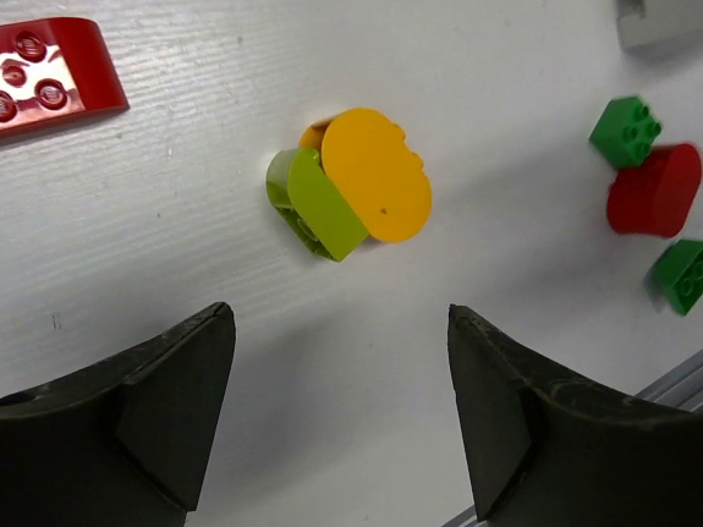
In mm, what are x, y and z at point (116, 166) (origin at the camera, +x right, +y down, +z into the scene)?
(-94, -39, 193)

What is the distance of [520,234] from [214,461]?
0.210m

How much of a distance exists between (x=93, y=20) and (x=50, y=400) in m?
0.165

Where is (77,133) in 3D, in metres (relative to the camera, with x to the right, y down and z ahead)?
(-0.106, -0.050, 0.185)

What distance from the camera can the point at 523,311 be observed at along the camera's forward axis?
0.300m

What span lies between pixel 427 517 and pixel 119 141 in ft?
0.875

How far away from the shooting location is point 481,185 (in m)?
0.271

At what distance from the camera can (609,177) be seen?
0.315 meters

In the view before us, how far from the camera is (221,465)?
0.755ft

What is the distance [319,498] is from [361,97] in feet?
0.686

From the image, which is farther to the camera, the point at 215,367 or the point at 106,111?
the point at 106,111

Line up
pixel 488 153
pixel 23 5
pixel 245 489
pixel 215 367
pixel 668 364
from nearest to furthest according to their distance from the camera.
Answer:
pixel 215 367 < pixel 23 5 < pixel 245 489 < pixel 488 153 < pixel 668 364

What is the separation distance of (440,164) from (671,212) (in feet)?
0.528

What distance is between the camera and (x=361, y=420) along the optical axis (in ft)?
0.854

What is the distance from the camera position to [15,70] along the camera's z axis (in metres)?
0.159

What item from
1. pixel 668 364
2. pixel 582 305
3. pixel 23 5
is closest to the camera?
pixel 23 5

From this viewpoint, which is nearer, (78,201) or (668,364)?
(78,201)

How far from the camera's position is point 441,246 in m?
0.266

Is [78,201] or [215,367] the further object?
[78,201]

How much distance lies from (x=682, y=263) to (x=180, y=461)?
0.355 metres

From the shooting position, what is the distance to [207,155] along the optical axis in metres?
0.207

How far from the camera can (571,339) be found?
32.3cm

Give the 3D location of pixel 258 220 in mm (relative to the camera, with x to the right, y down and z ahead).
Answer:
(-42, -20, 220)
